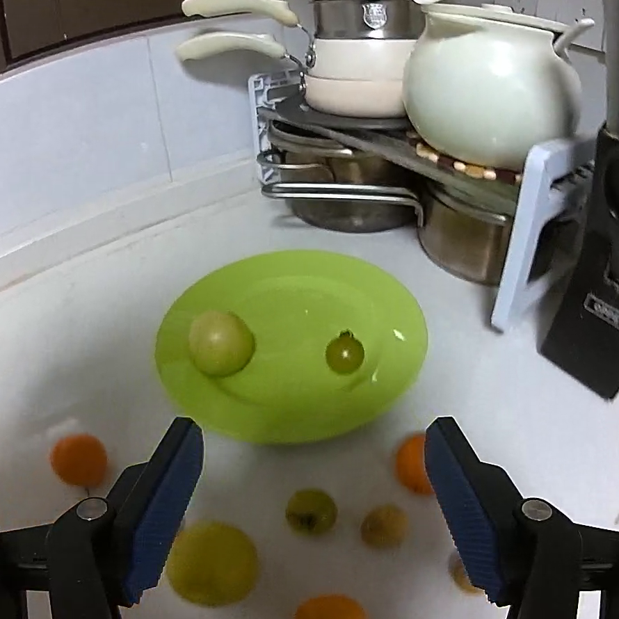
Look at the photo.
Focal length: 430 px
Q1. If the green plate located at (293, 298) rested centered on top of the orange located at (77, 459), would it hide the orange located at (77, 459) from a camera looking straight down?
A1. yes

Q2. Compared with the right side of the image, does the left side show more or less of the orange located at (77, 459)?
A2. more

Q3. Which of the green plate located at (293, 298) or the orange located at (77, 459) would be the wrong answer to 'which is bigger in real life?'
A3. the orange

